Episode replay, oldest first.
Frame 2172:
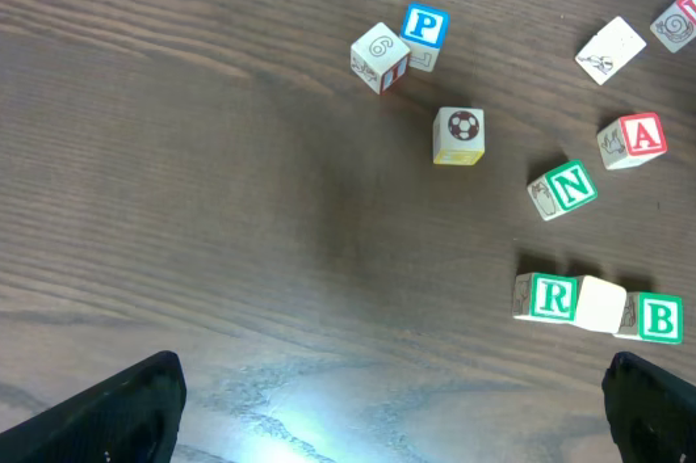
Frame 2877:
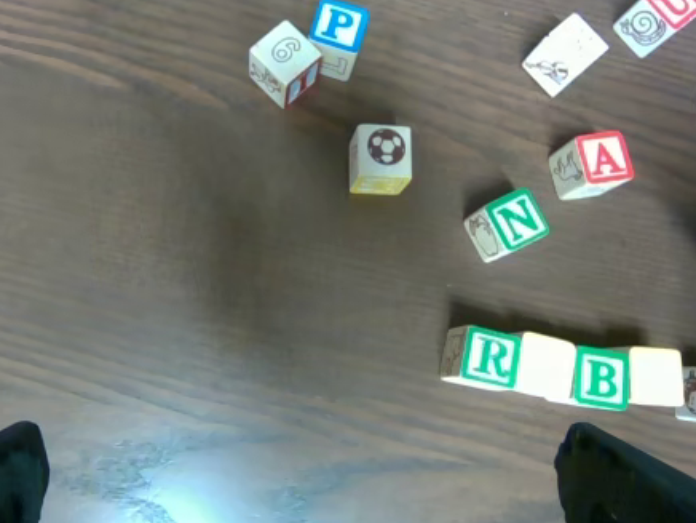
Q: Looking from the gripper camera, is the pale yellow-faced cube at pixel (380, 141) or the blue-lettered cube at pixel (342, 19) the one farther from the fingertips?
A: the blue-lettered cube
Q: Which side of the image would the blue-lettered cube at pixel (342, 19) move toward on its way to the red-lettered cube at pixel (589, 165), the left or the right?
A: right
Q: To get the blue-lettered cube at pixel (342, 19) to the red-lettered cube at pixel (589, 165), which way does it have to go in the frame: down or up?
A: down
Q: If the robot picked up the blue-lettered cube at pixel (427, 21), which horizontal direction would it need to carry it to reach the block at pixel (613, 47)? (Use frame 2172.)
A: right
